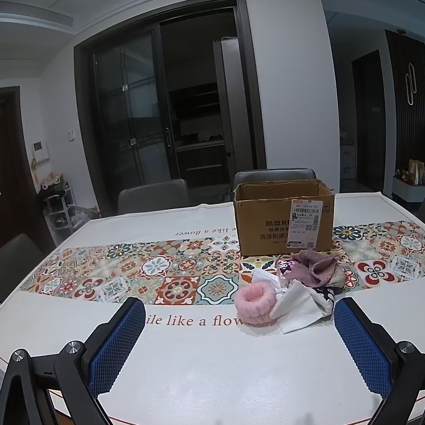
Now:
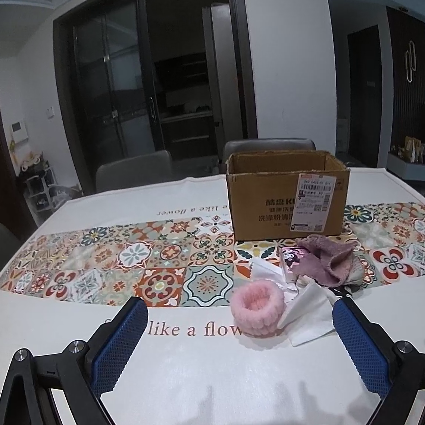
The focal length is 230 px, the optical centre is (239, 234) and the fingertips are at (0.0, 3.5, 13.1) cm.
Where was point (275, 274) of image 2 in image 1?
[271, 280]
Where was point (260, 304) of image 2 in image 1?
[258, 301]
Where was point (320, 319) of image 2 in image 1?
[306, 313]
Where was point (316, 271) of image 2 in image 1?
[304, 276]
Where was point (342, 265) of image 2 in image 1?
[325, 271]
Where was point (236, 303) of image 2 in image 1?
[238, 299]
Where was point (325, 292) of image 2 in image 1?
[309, 291]
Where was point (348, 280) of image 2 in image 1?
[330, 282]
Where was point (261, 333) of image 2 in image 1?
[257, 322]
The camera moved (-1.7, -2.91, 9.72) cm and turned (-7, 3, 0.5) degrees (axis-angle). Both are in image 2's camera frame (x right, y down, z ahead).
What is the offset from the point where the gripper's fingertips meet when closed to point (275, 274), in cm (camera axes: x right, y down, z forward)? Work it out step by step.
In image 1: (271, 280)
Lens distortion: small
Corrected for the turn = (271, 280) rotated by (7, -3, -0.5) degrees = (259, 251)
Parallax in y = 251 − 274 = -23 px
Pixels from centre = 251 − 234 = 17 px
Depth = (focal length × move down − pixels from centre × move ahead) ÷ parallax = (230 × (-2.91) − 17 × 9.72) ÷ (-23) = (-669.3 − 165.24) ÷ (-23) = -834.54 ÷ (-23) = 36.3 cm
Right of the camera = (x − centre x) × depth ÷ focal length = (275 − 239) × 36.3 ÷ 230 = 5.7 cm
Down from the camera = (y − centre y) × depth ÷ focal length = (274 − 234) × 36.3 ÷ 230 = 6.3 cm
From the fingertips = (right, down, depth) − fingertips = (5.7, 6.3, 36.3) − (0.0, 3.5, 13.1) = (5.7, 2.8, 23.2) cm
Between the fingers? no
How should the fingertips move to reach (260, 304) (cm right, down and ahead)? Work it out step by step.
In image 1: (258, 301)
Lens distortion: small
Corrected for the turn = (258, 301) rotated by (7, -3, -0.5) degrees = (246, 271)
Parallax in y = 271 − 304 = -33 px
Pixels from centre = 271 − 234 = 37 px
Depth = (focal length × move down − pixels from centre × move ahead) ÷ parallax = (230 × (-2.91) − 37 × 9.72) ÷ (-33) = (-669.3 − 359.64) ÷ (-33) = -1028.94 ÷ (-33) = 31.2 cm
Right of the camera ≈ 3.0 cm
Down from the camera ≈ 9.9 cm
From the fingertips = (right, down, depth) − fingertips = (3.0, 9.9, 31.2) − (0.0, 3.5, 13.1) = (3.0, 6.4, 18.1) cm
Between the fingers? no
